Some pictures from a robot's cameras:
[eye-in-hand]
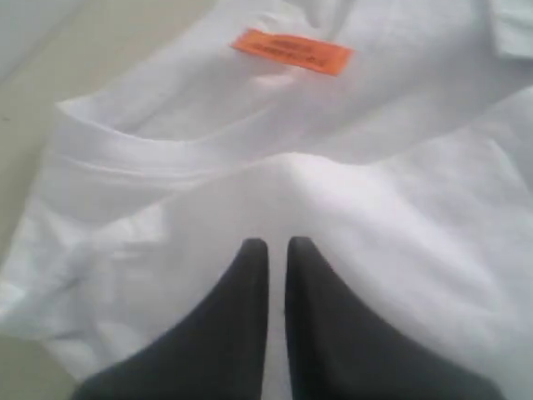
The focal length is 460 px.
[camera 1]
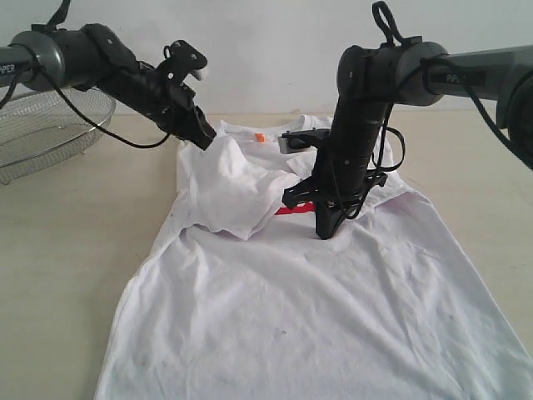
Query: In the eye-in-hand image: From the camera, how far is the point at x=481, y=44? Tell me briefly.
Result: Roughly 8.0 inches from the viewpoint.
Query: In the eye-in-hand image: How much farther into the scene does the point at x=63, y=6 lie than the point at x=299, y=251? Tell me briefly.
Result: Looks like 4.7 inches.
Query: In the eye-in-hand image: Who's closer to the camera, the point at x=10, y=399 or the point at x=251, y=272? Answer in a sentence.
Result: Pretty sure it's the point at x=251, y=272.
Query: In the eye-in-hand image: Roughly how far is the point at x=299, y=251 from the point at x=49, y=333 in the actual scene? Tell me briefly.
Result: Roughly 4.8 inches.
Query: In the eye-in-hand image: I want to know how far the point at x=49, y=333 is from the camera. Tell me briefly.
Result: Maybe 7.2 inches.
